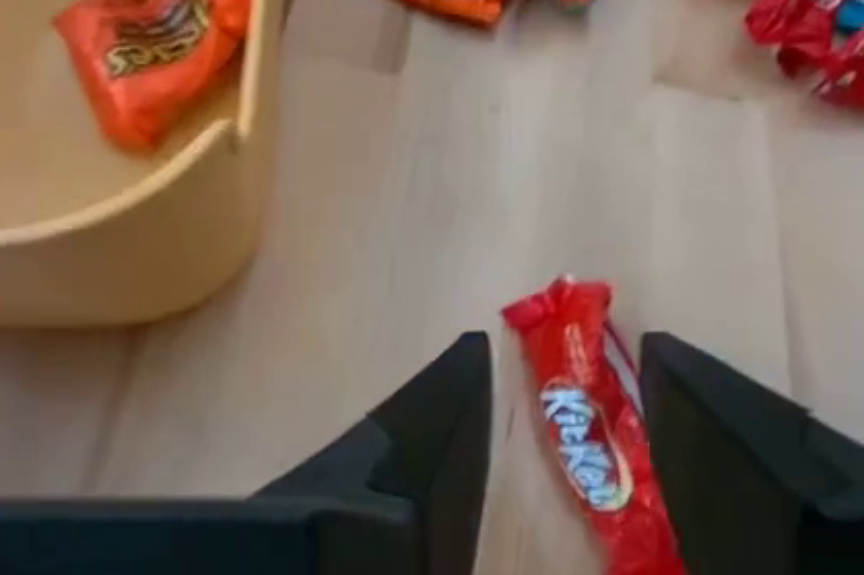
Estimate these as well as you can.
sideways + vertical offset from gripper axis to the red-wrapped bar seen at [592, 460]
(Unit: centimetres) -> 1.1 centimetres to the right; 5.1 centimetres down
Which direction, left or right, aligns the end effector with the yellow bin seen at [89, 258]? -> Left
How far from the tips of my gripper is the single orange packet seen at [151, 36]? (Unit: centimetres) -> 16.7 centimetres
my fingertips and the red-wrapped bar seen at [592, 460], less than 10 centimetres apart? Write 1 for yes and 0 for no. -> 1
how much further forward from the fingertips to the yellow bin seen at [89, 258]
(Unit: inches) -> 0.7 inches
